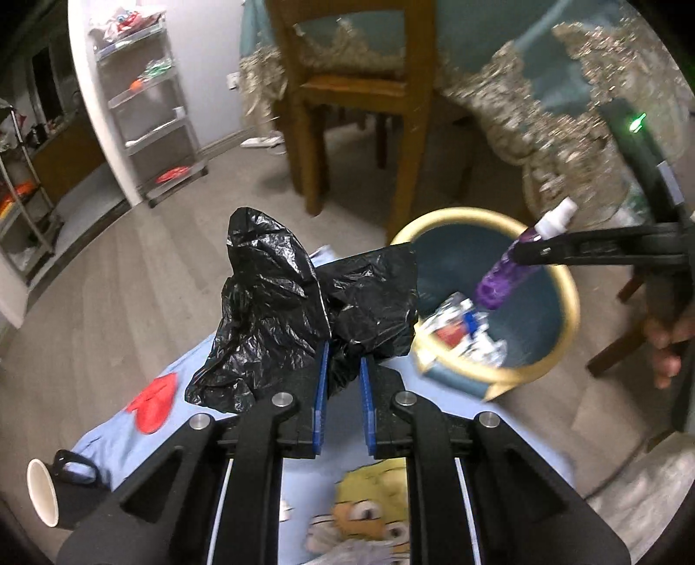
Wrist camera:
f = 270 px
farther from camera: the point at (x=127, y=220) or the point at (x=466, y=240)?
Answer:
The point at (x=127, y=220)
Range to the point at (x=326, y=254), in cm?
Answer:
About 42.2 centimeters
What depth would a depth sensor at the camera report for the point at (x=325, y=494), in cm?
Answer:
About 18.9 centimeters
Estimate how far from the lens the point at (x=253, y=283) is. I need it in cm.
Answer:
About 16.1 centimeters
